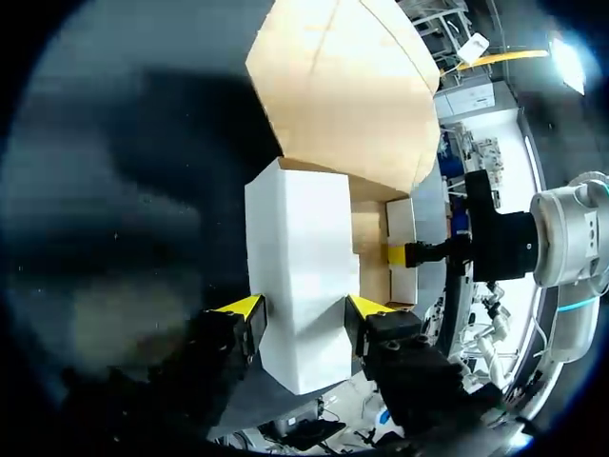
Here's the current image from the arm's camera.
1. Can you tell how far the surface at (445, 301) is from the camera?
Around 94 cm.
2. What distance separates the surface at (245, 91) from the camera?
About 13 cm from the camera.
3. Depth reading at the surface at (161, 112)?
Approximately 9 cm.
4. i need the depth for the surface at (413, 327)
It's 7 cm away.
5. Say the depth of the surface at (284, 348).
Maybe 10 cm.
6. The surface at (343, 210) is how far from the camera?
That's 11 cm.
7. Say whether the surface at (180, 297) is located less than 22 cm from the camera that shot this.
Yep
